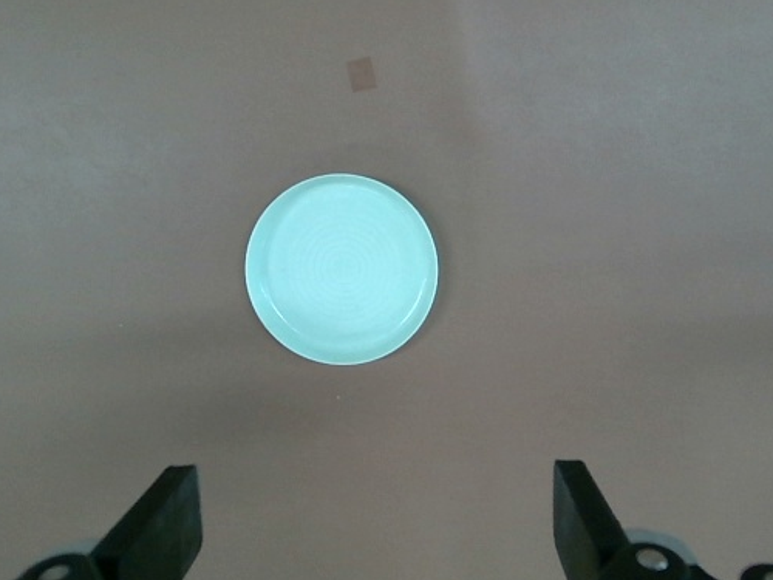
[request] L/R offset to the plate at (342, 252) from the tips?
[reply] Left by 64 mm
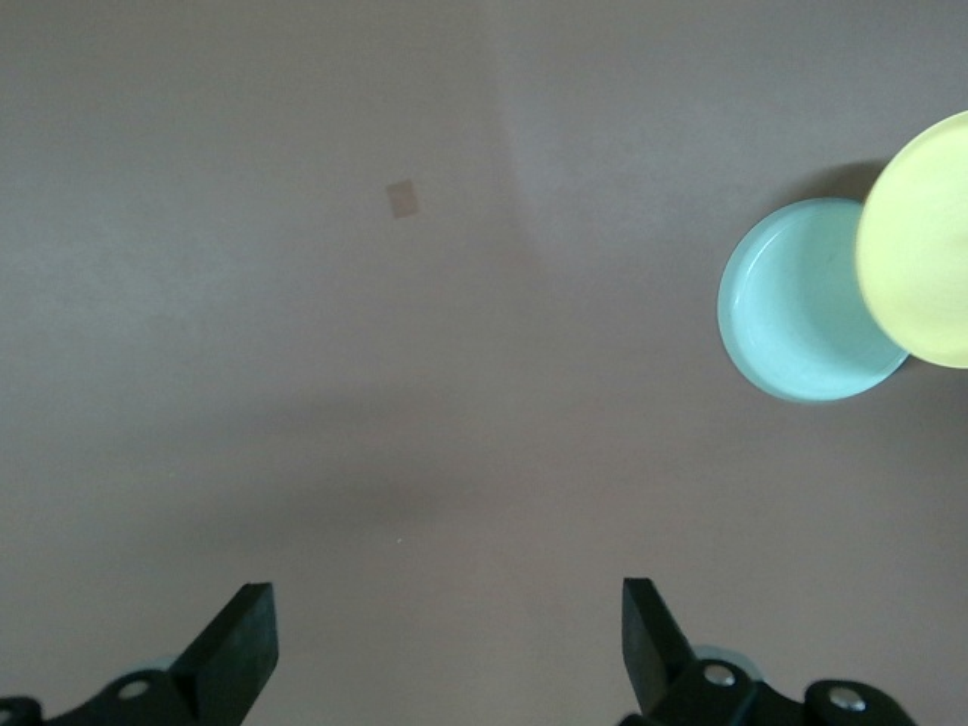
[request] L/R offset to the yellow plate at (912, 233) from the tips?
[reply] Right by 303 mm
